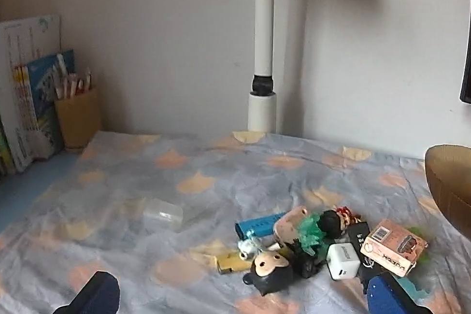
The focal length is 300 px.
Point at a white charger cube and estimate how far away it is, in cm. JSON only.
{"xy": [342, 261], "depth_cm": 27.1}
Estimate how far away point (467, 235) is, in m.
0.284
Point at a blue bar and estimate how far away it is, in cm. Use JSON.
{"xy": [257, 226], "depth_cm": 34.4}
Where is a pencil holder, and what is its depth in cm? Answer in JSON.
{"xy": [78, 118], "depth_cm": 51.9}
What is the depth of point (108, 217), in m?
0.365
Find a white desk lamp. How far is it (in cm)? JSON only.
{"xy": [264, 11], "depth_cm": 38.1}
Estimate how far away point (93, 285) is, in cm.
8.8
